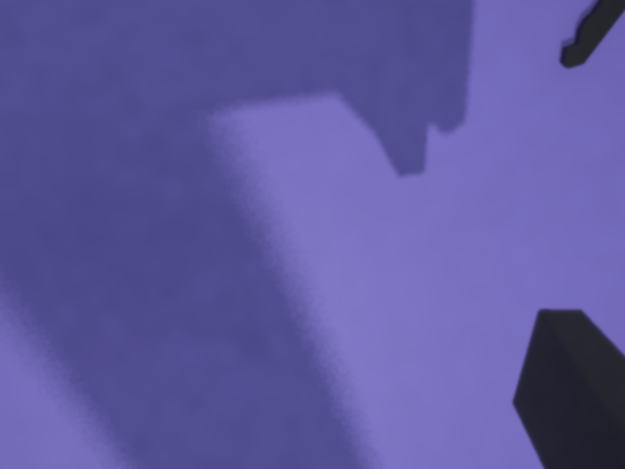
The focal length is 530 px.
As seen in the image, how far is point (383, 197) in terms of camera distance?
132mm

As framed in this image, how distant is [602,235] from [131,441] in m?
0.141

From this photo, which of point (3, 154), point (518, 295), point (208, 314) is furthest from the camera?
point (518, 295)

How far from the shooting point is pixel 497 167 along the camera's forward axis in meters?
0.137

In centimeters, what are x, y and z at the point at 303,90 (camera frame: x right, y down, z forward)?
(-0.2, -3.2, 11.8)

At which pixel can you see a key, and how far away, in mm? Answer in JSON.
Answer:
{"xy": [608, 14], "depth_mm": 128}

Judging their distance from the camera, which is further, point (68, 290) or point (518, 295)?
point (518, 295)

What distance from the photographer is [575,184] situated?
0.473 feet

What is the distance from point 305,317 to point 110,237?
5.2cm

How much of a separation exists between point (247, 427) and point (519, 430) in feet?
0.287

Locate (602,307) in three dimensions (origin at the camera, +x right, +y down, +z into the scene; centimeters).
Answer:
(8.8, 2.2, 16.1)

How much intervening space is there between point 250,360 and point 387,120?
0.070 m

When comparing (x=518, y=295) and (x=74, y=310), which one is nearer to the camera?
(x=74, y=310)

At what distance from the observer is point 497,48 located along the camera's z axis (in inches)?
4.97

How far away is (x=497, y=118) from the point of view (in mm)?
132

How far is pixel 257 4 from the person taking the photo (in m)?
0.110

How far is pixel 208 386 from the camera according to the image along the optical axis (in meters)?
0.137

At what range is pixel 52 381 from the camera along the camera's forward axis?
0.415ft
